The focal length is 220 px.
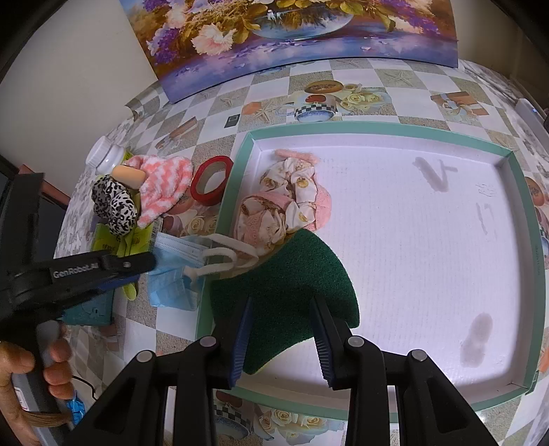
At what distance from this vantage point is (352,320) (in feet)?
0.366

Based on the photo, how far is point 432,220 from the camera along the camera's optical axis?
0.143 metres

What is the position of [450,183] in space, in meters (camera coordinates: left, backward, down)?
(-0.162, -0.148, -0.042)

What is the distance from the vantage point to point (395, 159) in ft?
0.572

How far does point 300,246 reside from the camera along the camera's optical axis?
0.140m

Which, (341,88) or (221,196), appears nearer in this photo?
(221,196)

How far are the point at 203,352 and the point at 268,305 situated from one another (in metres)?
0.068

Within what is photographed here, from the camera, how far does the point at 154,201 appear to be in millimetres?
222

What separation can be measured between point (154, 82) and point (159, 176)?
364 millimetres

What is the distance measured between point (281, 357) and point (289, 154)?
0.558 ft

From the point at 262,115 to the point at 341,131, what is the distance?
121 mm

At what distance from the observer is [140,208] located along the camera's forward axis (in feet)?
0.741

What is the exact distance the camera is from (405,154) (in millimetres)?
173

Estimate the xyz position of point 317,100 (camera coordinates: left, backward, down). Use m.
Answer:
(-0.054, -0.241, -0.159)

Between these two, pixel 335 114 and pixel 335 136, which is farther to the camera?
pixel 335 114

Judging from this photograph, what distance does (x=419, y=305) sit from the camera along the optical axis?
0.405ft

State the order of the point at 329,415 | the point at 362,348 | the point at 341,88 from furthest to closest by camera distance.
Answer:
the point at 341,88 → the point at 329,415 → the point at 362,348

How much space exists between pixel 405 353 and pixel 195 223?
230 millimetres

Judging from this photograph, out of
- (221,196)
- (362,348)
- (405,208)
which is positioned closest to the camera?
(362,348)

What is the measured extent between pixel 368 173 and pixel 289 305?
13.3 centimetres

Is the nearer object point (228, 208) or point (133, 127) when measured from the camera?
point (228, 208)

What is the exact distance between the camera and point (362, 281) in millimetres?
146

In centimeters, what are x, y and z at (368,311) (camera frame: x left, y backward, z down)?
(-6.9, -13.5, 6.3)
